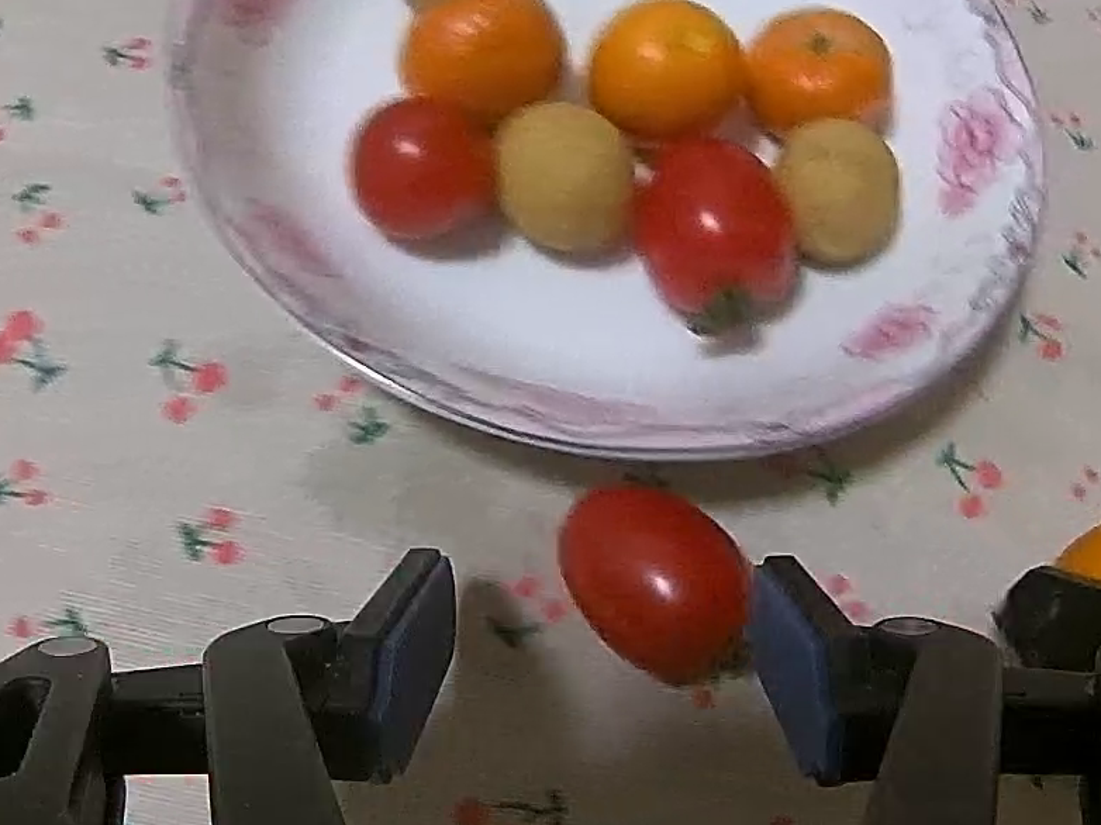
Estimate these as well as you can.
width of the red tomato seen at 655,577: 4 centimetres.
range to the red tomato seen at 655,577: 16 centimetres.
